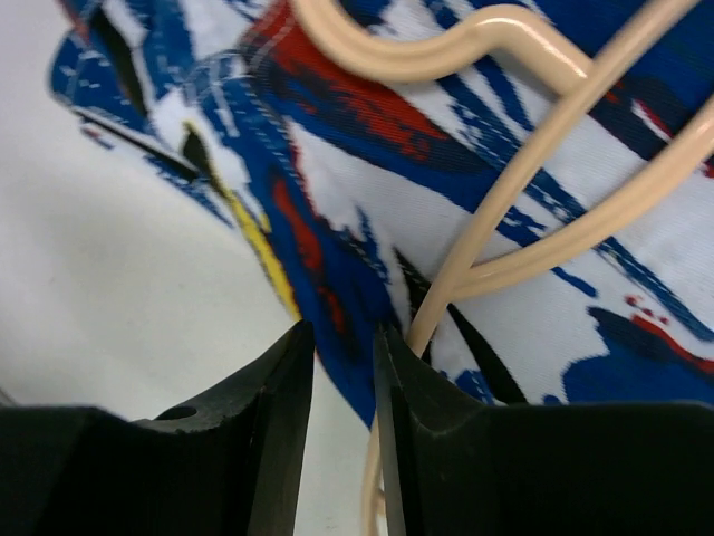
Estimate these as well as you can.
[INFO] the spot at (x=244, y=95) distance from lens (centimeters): 15
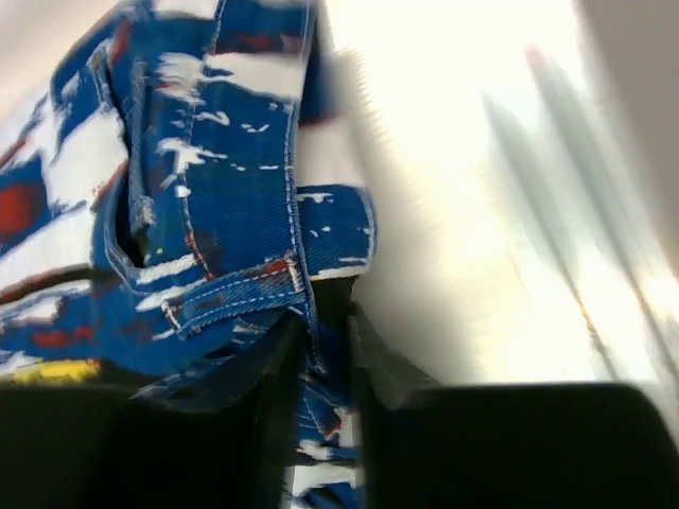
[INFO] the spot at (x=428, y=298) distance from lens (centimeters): 23
